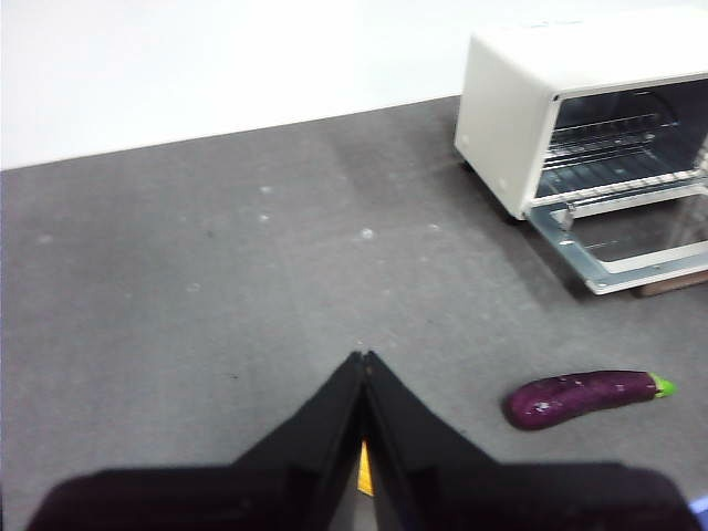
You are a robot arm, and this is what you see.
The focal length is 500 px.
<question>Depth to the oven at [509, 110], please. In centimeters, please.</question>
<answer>62.2 centimeters</answer>
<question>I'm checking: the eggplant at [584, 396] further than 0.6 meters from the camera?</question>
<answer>no</answer>
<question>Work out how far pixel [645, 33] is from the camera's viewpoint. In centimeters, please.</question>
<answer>64.5 centimeters</answer>
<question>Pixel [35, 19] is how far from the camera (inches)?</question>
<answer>26.9 inches</answer>
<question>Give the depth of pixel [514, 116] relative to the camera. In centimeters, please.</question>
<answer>61.1 centimeters</answer>
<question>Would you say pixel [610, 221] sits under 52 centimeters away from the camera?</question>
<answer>no</answer>
